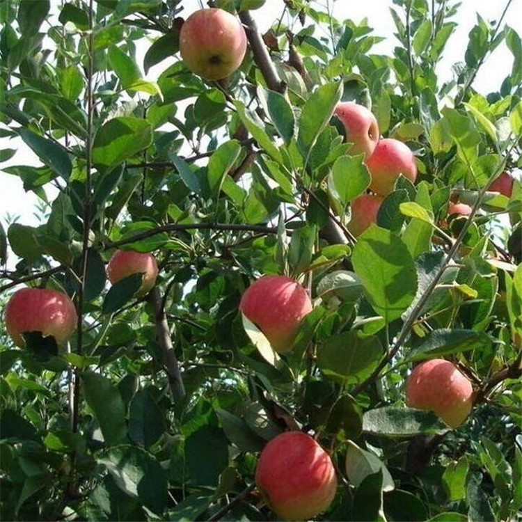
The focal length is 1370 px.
the green leaf at pixel (385, 271) range from camera = 4.1 ft
point-to-point distance the brown branch at pixel (191, 227)–the green leaf at pixel (385, 271) = 1.2 ft
approx. length of the green leaf at pixel (385, 271) = 0.3 ft
farther from camera (the brown branch at pixel (191, 227) vs the apple with stem at pixel (276, 308)) = the brown branch
